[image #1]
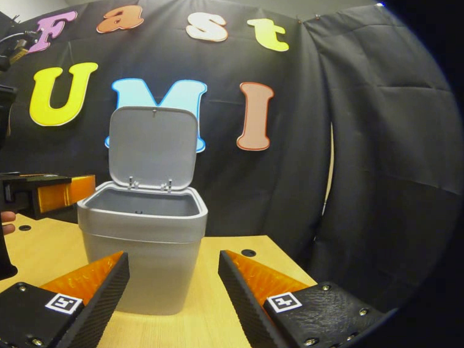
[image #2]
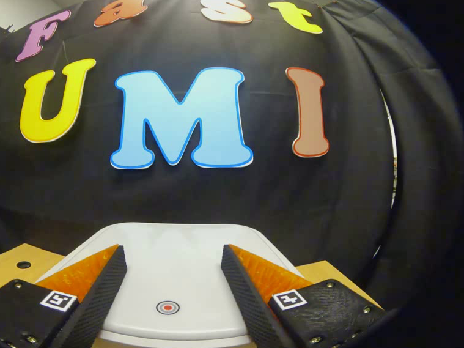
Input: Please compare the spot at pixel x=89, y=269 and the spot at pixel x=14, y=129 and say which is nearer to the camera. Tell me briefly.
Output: That would be the spot at pixel x=89, y=269.
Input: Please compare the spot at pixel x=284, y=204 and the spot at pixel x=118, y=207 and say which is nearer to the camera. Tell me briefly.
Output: The spot at pixel x=118, y=207 is nearer the lens.
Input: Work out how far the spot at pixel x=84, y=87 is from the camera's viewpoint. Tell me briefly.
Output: The camera is 36.9 centimeters from the spot at pixel x=84, y=87.
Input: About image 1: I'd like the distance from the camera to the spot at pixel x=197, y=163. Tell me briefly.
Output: 67.0 centimeters from the camera.
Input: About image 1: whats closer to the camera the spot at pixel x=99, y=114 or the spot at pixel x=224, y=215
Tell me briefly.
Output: The spot at pixel x=99, y=114 is closest.
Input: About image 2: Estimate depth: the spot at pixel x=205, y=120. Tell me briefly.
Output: I'd estimate 42.8 centimeters.
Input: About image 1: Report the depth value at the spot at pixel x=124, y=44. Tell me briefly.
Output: 50.9 centimeters from the camera.
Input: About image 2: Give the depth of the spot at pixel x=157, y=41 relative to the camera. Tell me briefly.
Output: Depth: 40.9 centimeters.
